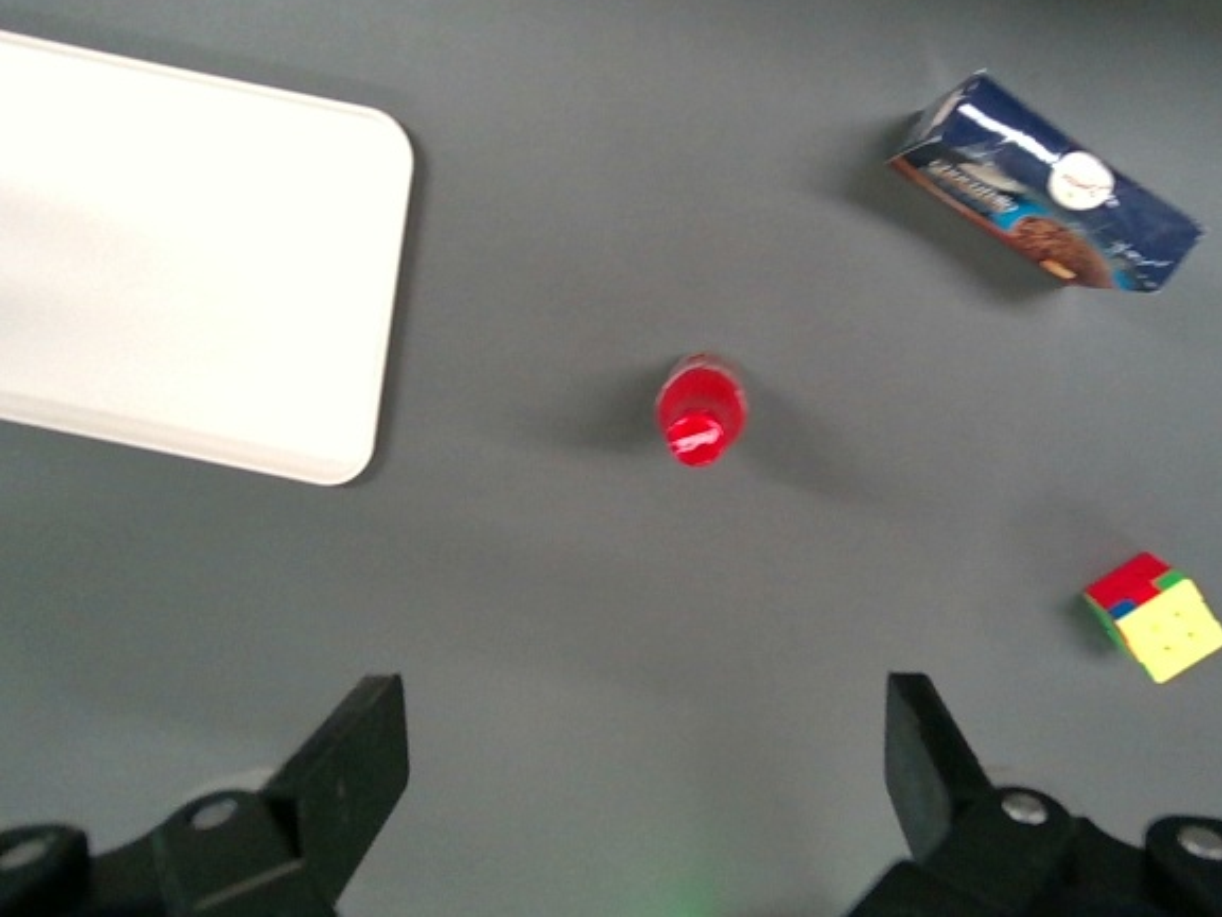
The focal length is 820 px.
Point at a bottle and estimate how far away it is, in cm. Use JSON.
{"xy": [701, 406], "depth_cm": 42.5}
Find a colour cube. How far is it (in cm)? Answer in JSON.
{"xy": [1148, 603], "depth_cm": 55.1}
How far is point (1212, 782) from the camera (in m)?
0.632
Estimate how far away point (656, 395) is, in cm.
58.8
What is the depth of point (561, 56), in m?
0.549
